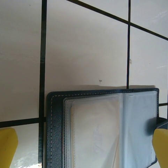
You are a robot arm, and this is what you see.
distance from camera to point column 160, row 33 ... 20 centimetres
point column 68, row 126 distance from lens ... 11 centimetres
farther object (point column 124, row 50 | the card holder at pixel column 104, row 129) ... Point column 124, row 50
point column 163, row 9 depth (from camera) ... 20 centimetres
